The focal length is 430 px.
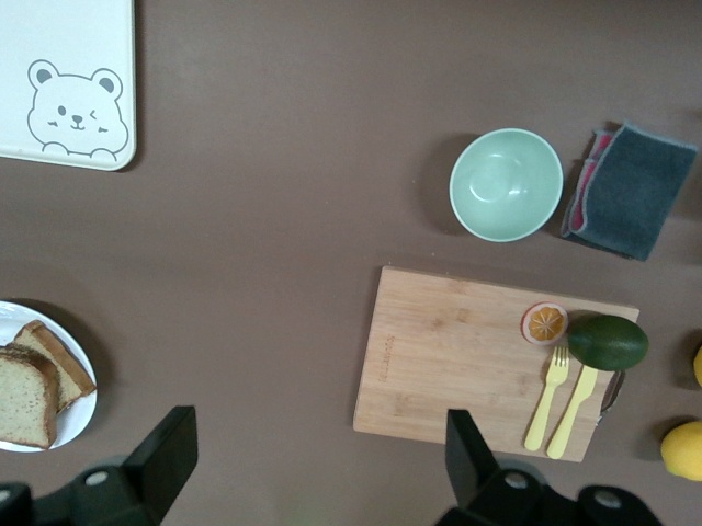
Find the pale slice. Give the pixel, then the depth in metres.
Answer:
(25, 400), 0.529 metres

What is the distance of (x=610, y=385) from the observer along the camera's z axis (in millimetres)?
566

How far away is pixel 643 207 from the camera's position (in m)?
0.49

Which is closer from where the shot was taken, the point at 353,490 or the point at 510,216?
the point at 510,216

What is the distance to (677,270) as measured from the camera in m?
0.53

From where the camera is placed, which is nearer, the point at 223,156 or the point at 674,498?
the point at 223,156

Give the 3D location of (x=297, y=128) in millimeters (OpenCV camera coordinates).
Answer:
(-65, -158, 490)

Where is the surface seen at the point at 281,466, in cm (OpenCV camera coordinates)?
(-10.7, 29.7, 62.2)

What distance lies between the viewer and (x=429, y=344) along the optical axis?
54.6cm

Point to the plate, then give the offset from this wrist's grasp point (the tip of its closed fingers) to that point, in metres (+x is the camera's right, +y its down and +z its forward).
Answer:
[75, 420], offset (-0.367, 0.151, 0.406)

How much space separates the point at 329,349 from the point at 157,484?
0.45 m

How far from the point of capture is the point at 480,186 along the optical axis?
0.49 meters

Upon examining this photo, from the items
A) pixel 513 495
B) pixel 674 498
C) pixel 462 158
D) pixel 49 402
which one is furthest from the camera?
pixel 674 498

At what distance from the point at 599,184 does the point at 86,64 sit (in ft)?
1.96

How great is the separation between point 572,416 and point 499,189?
1.078 ft

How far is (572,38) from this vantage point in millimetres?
459

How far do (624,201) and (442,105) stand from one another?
0.780 ft

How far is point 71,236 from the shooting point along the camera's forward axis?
0.53 metres

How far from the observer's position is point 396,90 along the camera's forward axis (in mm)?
477
